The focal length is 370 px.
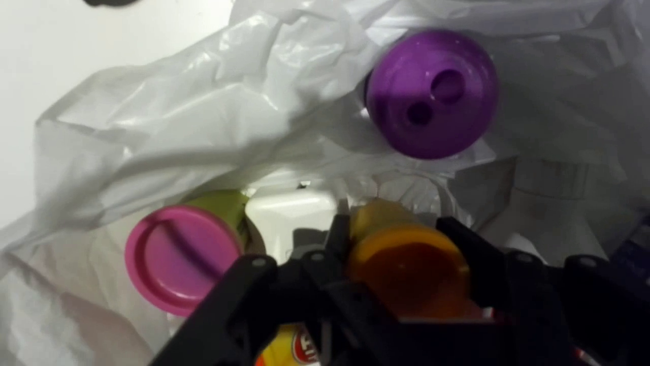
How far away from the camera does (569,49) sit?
132 mm

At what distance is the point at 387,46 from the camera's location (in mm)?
139

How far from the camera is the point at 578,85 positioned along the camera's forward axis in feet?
0.435

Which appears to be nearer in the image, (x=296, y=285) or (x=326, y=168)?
(x=296, y=285)

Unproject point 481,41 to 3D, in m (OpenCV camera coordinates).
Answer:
(0.055, -0.051, 0.133)

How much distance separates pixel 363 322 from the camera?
86 millimetres

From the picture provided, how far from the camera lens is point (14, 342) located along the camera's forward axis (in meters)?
0.127

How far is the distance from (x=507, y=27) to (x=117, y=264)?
0.184 m

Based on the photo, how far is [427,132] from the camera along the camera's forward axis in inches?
5.18

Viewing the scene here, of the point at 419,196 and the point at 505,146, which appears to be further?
the point at 419,196

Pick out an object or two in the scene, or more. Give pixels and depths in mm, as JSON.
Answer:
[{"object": "pink-lidded cup", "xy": [183, 257], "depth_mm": 157}, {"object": "purple-topped container", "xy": [432, 93], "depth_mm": 128}, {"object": "orange cup", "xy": [406, 274], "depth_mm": 131}]

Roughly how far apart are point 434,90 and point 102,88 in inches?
4.71

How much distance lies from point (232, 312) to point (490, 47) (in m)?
0.125

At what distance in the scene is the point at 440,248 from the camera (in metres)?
0.130

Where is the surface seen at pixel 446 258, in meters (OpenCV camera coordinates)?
(0.042, 0.026, 0.130)

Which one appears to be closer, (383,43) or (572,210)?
(383,43)

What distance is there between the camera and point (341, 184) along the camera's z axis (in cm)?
18.5

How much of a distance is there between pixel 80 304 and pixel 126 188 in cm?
5.4
